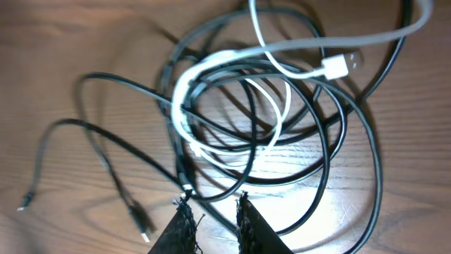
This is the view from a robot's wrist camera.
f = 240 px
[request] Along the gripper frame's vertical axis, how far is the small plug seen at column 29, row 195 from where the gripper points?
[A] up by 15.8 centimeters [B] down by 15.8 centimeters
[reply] [B]
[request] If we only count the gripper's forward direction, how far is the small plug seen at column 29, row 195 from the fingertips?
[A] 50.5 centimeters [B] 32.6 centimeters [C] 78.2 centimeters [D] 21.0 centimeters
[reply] [D]
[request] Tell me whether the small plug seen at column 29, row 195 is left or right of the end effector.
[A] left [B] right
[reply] [A]
